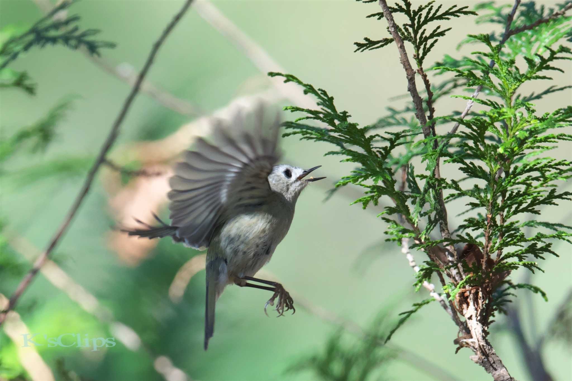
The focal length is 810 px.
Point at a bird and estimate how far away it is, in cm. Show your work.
Position in the image: (234, 205)
Edge pixels: (206, 349), (242, 110)
Apparent size = sqrt((242 - 206)^2 + (349 - 110)^2) = 242 px
Physical size ≈ 7.7 cm
Distance = focal length * physical size / apparent size = 810 * 7.7 / 242 = 25.8 cm
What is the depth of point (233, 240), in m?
0.26
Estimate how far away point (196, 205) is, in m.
0.26
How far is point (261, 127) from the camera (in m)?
0.23
